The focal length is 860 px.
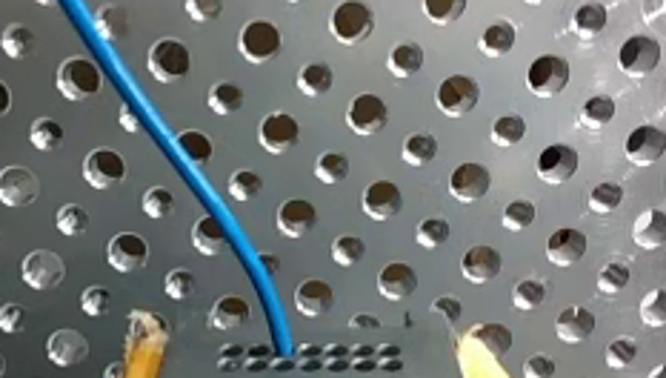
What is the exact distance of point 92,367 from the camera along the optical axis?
0.20m

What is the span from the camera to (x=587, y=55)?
0.20 meters

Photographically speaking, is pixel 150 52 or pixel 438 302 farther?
pixel 438 302

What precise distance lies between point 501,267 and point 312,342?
8.7 cm

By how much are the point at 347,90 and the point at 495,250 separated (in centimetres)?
5.2

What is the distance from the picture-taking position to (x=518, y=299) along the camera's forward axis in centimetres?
20.9

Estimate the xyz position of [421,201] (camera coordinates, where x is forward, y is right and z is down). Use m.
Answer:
(0.199, 0.020, 0.003)

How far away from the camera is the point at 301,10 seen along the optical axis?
0.614 feet

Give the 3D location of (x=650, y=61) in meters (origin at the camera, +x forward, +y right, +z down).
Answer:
(0.199, 0.071, -0.028)

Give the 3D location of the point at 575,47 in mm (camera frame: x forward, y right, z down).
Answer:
(194, 53, -31)

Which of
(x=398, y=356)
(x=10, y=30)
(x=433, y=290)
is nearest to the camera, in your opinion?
(x=398, y=356)

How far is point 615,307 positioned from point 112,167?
12.5 cm

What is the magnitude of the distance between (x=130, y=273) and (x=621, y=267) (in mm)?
116

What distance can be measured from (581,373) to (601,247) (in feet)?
0.11

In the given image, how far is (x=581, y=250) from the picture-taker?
206 millimetres

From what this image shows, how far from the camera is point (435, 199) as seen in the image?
20.0 cm

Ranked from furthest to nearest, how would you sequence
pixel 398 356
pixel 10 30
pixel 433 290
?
pixel 433 290
pixel 10 30
pixel 398 356

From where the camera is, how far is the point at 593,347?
21.2 cm

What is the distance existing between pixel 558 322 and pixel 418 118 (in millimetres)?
64

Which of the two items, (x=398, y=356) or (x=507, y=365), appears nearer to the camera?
(x=398, y=356)

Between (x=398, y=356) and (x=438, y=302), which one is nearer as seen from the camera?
(x=398, y=356)

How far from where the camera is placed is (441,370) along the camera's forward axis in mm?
124

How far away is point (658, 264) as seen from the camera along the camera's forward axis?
0.682 ft
